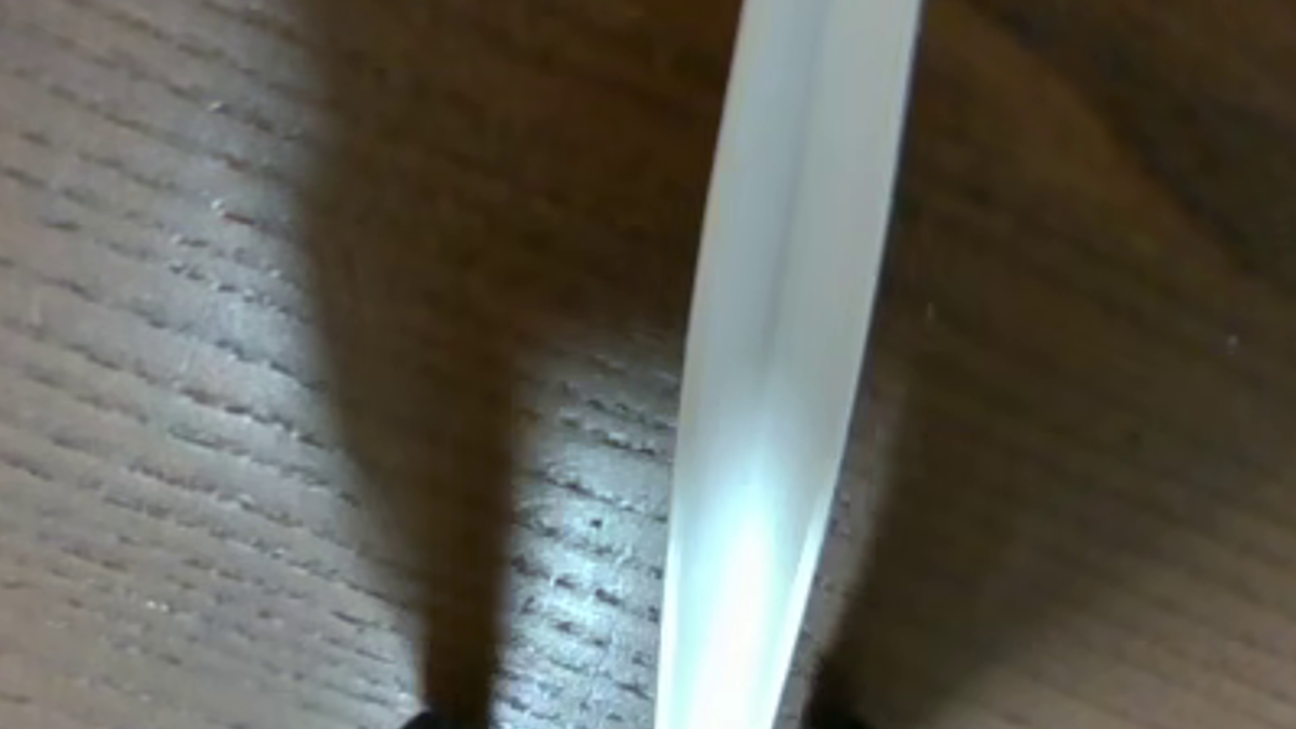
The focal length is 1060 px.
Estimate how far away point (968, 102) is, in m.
0.066
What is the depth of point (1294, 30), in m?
0.063
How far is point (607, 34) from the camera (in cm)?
6.5
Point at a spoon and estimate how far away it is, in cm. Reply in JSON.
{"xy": [828, 21], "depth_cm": 6.3}
